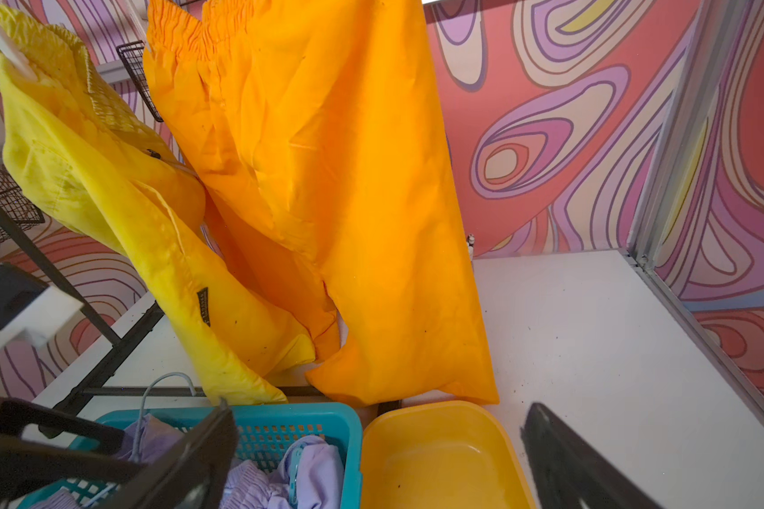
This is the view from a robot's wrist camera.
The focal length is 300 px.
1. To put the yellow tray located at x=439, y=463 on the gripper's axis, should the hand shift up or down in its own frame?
down
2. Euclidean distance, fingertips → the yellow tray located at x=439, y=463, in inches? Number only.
12.9
